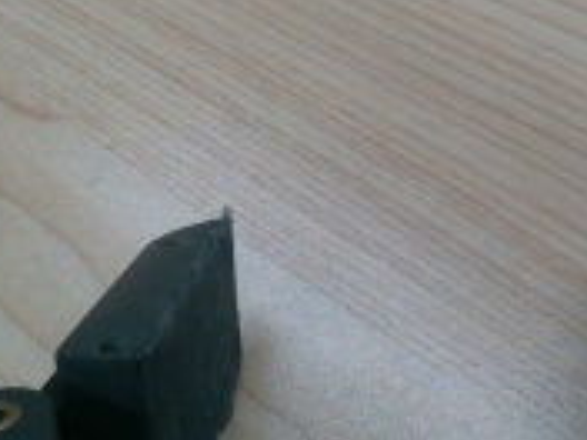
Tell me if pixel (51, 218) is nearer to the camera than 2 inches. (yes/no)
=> no
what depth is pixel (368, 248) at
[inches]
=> 4.6
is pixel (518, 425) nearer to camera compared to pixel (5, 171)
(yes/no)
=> yes
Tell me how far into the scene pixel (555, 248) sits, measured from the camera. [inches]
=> 4.4
